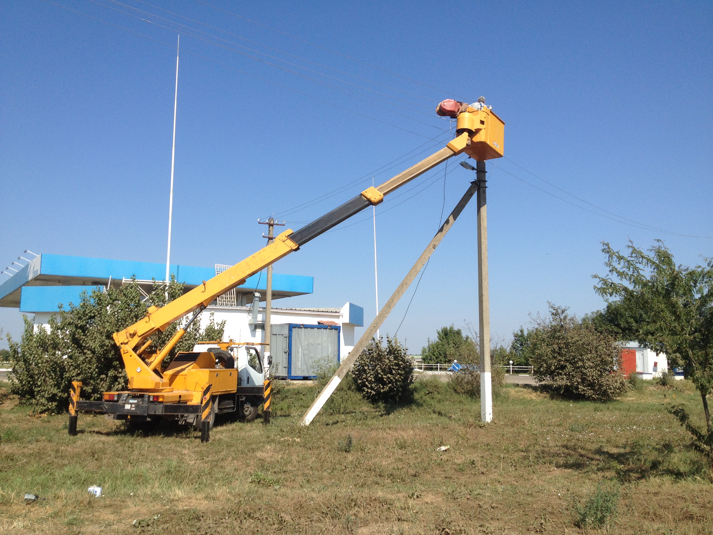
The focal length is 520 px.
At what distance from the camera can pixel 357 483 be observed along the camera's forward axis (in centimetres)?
826

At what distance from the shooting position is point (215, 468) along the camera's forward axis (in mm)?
9188

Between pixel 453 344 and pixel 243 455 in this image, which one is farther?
pixel 453 344

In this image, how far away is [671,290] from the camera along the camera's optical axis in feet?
27.5

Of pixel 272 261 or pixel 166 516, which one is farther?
pixel 272 261

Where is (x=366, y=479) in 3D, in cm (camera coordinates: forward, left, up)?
(857, -17, -348)

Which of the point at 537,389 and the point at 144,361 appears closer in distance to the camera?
the point at 144,361

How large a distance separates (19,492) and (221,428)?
6.88 metres

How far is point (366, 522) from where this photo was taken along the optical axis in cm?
628

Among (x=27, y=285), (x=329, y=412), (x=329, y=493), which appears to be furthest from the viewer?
(x=27, y=285)

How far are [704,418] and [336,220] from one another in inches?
470

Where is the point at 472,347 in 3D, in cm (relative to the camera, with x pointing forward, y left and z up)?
(2114, -469, -325)

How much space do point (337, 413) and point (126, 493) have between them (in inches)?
392

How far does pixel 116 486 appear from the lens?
7703mm

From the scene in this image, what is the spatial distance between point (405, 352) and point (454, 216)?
6356 mm

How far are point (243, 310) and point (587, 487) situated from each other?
2255 cm

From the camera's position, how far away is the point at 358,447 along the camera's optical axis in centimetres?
1123

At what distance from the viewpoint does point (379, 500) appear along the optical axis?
714cm

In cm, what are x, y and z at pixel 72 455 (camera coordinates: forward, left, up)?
(979, 533, -353)

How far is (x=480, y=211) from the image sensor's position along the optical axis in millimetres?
15312

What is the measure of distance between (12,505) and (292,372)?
21292 millimetres

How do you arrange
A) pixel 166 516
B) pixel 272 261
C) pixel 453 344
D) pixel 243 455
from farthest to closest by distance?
pixel 453 344, pixel 272 261, pixel 243 455, pixel 166 516

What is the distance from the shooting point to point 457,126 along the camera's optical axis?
49.4 feet
